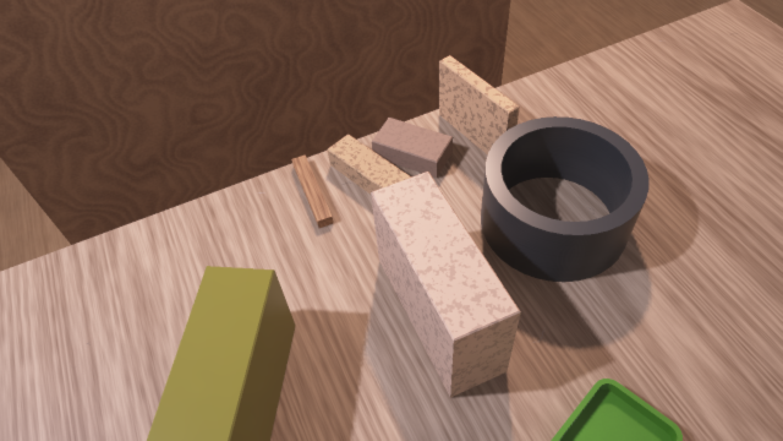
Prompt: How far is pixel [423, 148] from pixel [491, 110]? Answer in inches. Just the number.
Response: 2

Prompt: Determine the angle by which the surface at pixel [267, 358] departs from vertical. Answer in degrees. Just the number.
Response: 0

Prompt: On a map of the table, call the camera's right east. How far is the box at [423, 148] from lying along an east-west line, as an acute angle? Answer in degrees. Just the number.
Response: 27

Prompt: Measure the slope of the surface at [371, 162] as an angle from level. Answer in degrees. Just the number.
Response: 0

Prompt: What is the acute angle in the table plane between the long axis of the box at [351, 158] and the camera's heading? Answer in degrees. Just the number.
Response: 42

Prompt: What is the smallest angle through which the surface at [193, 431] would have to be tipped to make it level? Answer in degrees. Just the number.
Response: 0

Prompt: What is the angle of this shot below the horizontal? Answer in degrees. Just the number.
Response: 52

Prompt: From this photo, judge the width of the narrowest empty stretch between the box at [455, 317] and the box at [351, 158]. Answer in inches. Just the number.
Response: 1

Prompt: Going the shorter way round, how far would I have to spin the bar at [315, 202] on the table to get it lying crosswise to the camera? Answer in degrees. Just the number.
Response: 68

